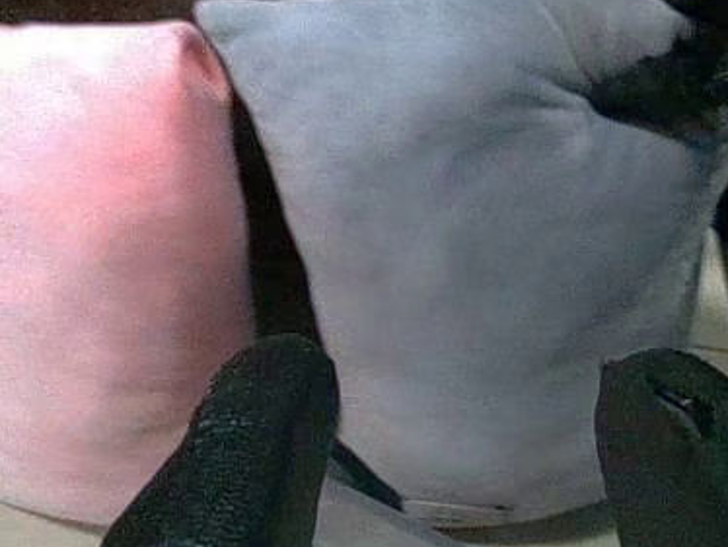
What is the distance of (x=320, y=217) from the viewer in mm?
404

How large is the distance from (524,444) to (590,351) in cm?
8.7

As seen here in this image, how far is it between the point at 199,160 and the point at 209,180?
1.2 cm

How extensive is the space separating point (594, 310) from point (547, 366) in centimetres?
4.5

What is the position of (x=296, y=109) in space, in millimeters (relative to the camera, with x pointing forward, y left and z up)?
(376, 31, 76)

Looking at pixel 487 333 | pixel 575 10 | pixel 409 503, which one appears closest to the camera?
pixel 575 10

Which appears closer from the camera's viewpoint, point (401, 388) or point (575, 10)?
point (575, 10)

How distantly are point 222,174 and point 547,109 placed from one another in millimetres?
165

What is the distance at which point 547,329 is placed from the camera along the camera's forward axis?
0.41 meters

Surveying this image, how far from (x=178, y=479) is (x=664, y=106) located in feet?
1.07

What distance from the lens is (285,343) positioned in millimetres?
90

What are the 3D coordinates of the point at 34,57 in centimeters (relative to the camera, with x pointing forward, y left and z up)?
(38.9, 15.7, 10.3)

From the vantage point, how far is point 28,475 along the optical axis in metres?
0.54

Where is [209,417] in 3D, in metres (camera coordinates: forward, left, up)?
(0.074, 0.014, -0.013)

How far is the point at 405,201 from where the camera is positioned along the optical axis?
38.0 centimetres

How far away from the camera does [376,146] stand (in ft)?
1.21

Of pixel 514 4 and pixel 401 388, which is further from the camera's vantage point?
pixel 401 388

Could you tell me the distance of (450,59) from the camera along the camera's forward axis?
1.140 ft

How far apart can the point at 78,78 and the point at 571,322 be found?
0.893 ft

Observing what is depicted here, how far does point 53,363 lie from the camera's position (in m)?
0.46

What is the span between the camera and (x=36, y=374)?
47.4cm

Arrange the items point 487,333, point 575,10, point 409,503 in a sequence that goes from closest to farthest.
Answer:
point 575,10 → point 487,333 → point 409,503

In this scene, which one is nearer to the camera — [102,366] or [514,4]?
[514,4]
